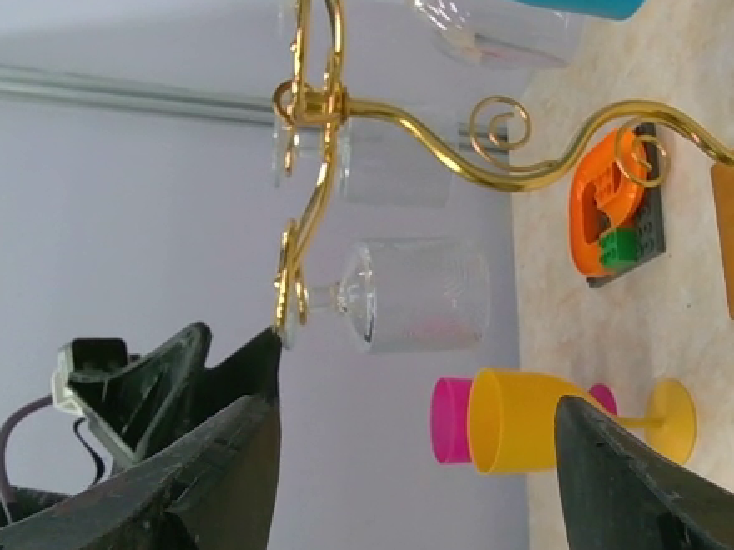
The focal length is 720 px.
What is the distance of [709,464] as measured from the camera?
0.526 metres

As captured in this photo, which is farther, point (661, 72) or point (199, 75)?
point (199, 75)

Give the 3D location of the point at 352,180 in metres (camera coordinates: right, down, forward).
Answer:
(-0.008, -0.059, 0.465)

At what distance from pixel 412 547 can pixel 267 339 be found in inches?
21.33

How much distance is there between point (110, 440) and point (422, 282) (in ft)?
0.661

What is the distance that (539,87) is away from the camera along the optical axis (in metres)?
0.931

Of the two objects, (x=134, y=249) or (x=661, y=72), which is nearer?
(x=661, y=72)

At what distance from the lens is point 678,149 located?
0.606 meters

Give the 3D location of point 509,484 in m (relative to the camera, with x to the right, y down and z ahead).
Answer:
(0.188, 0.276, 0.926)

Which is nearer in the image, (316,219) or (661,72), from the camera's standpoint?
(316,219)

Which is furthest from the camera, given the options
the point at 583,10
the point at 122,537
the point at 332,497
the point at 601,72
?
the point at 332,497

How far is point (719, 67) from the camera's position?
21.89 inches

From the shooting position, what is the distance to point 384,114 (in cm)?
37.1

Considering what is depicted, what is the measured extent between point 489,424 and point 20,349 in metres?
0.590

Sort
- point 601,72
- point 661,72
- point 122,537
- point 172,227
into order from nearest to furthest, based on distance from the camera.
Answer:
point 122,537 → point 661,72 → point 601,72 → point 172,227

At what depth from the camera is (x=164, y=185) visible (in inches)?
38.59

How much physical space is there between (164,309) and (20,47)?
366 millimetres

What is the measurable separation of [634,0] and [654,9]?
1.271 feet

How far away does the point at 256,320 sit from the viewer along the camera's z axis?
942mm

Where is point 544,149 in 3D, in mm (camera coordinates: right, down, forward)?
(225, -158, 899)

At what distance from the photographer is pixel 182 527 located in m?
0.090

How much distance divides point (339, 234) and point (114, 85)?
0.352m

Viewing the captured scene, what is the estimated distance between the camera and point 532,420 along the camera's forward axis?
523 millimetres
